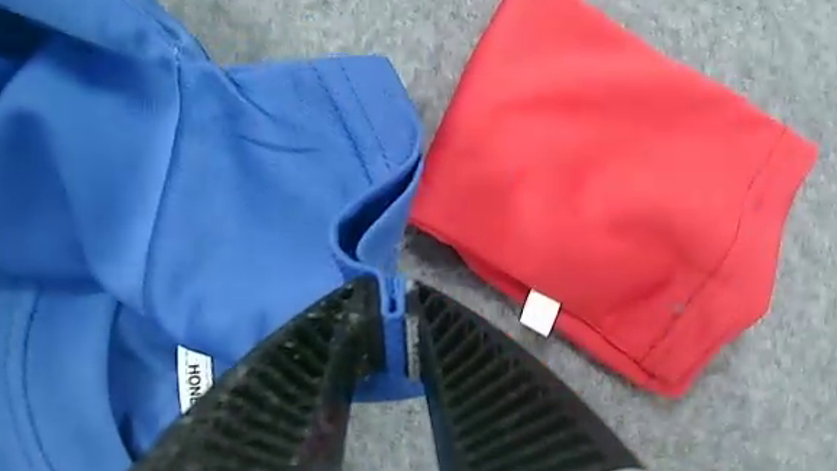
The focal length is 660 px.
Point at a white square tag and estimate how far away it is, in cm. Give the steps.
Location: (539, 310)
Edge pixels: (524, 306), (555, 321)
Apparent size = sqrt((555 - 524)^2 + (321 - 306)^2) = 34 px
True size: about 1.5 cm
Distance = focal length * true size / apparent size = 660 * 1.5 / 34 = 29.1 cm
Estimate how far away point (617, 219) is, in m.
0.27
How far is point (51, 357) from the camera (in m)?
0.21
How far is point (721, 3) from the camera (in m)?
0.34
